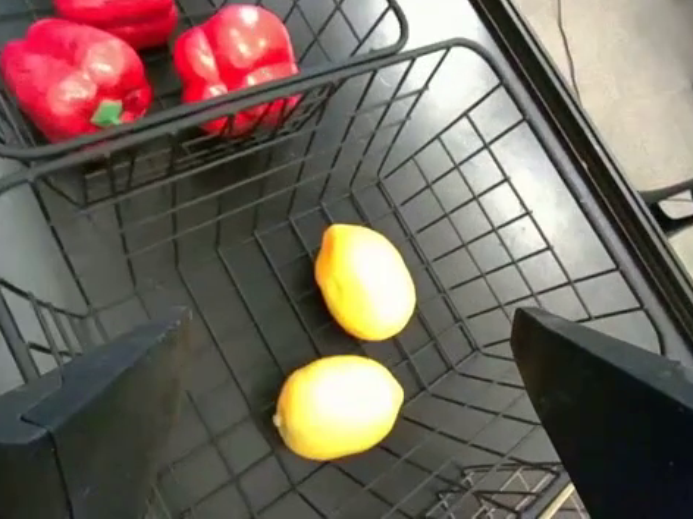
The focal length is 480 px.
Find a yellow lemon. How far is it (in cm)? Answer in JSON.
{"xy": [361, 274], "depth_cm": 30.2}
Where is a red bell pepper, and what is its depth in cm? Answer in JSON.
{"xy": [72, 69], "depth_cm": 26.0}
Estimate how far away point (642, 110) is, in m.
1.950
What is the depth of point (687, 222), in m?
1.587
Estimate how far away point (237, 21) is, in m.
0.286
